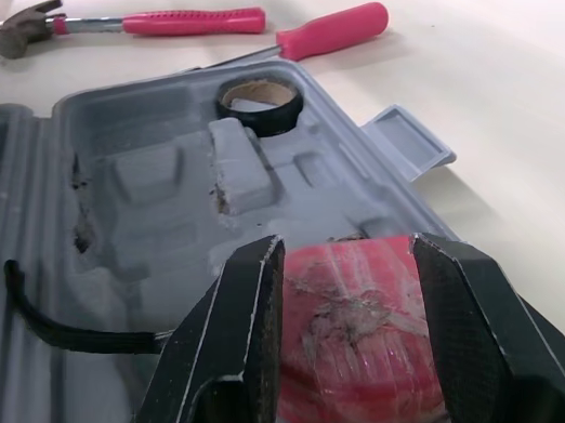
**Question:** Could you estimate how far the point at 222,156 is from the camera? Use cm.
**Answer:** 18.0 centimeters.

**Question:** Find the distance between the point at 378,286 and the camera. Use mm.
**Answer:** 108 millimeters.

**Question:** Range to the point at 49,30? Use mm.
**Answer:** 316 millimeters.

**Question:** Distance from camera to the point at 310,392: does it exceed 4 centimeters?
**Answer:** Yep.

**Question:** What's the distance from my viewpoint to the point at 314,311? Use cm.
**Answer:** 10.4 centimeters.

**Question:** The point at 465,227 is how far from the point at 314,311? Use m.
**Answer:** 0.094 meters.

